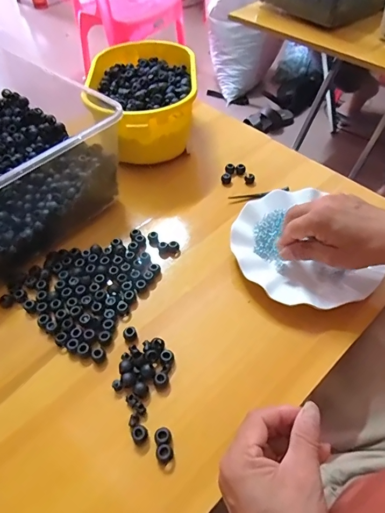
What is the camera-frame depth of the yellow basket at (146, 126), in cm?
60.6
